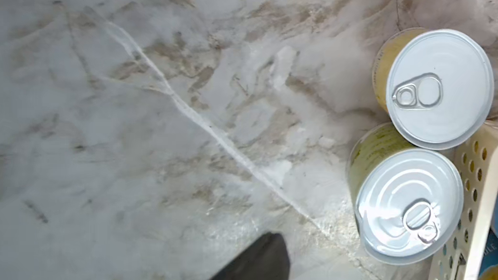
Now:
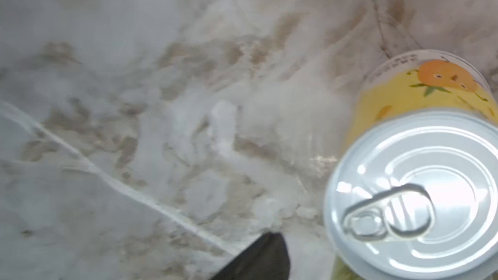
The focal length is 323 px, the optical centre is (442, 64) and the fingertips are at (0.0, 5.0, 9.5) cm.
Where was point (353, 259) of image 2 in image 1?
[396, 121]
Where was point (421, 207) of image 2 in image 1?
[436, 89]
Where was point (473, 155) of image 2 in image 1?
[464, 60]
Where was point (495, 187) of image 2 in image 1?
[473, 81]
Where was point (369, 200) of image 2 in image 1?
[409, 80]
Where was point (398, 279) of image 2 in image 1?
[417, 138]
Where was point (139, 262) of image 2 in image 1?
[173, 184]
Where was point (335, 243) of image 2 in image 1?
[389, 109]
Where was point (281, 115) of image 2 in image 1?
[324, 61]
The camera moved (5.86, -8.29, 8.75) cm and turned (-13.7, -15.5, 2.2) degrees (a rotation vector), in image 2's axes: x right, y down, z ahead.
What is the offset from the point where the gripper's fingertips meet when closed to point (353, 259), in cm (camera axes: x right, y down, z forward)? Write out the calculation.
Match in image 1: (396, 121)
Lens distortion: small
With the camera's turn undone = (396, 121) rotated by (13.7, 15.5, -2.2) degrees = (485, 43)
Shift in y = 43 - 259 = -216 px
Pixels from centre = 43 - 64 = -21 px
Depth = (focal length · move down - pixels from centre · move ahead) / shift = (323 · (-8.29) - (-21) · 8.75) / (-216) = (-2677.67 - (-183.75)) / (-216) = -2493.92 / (-216) = 11.5 cm
Right of the camera ≈ -3.2 cm
Down from the camera ≈ 6.4 cm
Offset = (right, down, depth) - fingertips = (-3.2, 6.4, 11.5) - (0.0, 5.0, 9.5) = (-3.2, 1.4, 2.0) cm
If I closed now, would that point be between the fingertips? no
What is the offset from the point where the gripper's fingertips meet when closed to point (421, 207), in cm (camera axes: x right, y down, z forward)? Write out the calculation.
Match in image 1: (436, 89)
Lens distortion: small
With the camera's turn undone = (436, 89) rotated by (13.7, 15.5, -2.2) degrees = (525, 9)
Shift in y = 9 - 207 = -198 px
Pixels from centre = 9 - 64 = -55 px
Depth = (focal length · move down - pixels from centre · move ahead) / shift = (323 · (-8.29) - (-55) · 8.75) / (-198) = (-2677.67 - (-481.25)) / (-198) = -2196.42 / (-198) = 11.1 cm
Right of the camera ≈ -0.7 cm
Down from the camera ≈ 4.6 cm
Offset = (right, down, depth) - fingertips = (-0.7, 4.6, 11.1) - (0.0, 5.0, 9.5) = (-0.7, -0.4, 1.6) cm
If I closed now, would that point be between the fingertips? no
